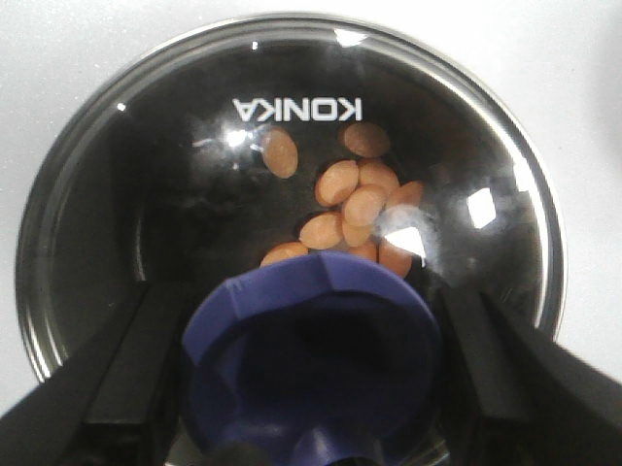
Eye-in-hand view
**Question:** Please compute the straight-line distance between the surface at (226, 426) and the surface at (593, 140). I need it in millimeters.
**Answer:** 249mm

**Question:** the surface at (593, 140) or the surface at (226, 426) nearer to camera
**Answer:** The surface at (226, 426)

**Question:** For the surface at (604, 109) and the surface at (34, 45), which is farther from the camera?
**Answer:** The surface at (604, 109)

